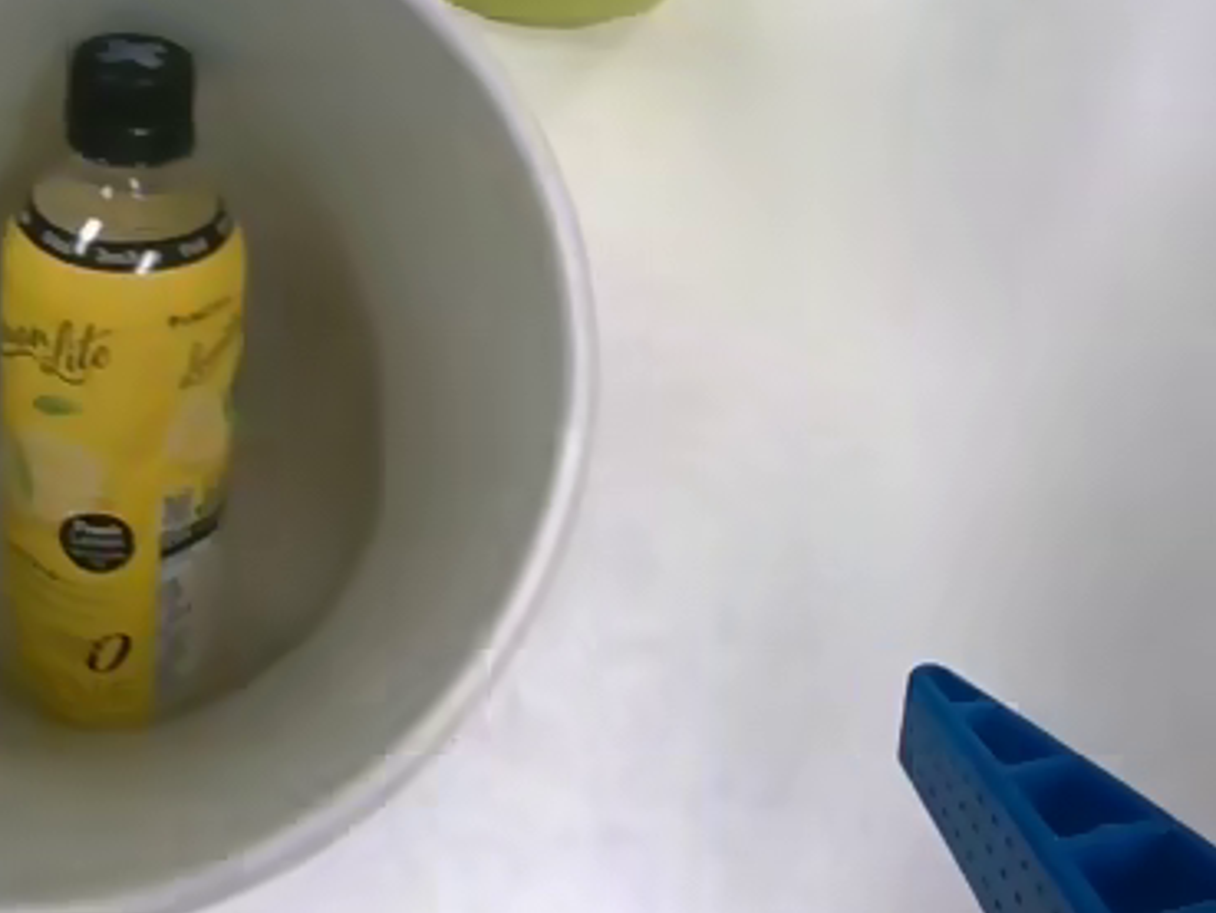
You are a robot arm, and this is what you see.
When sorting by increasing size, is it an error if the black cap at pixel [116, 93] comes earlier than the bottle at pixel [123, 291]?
no
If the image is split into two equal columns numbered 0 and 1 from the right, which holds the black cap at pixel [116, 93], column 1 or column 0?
column 1
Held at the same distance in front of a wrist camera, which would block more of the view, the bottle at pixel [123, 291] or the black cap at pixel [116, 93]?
the bottle
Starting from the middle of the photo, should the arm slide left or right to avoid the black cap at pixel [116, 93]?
right
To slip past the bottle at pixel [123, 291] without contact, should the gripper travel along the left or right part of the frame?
right
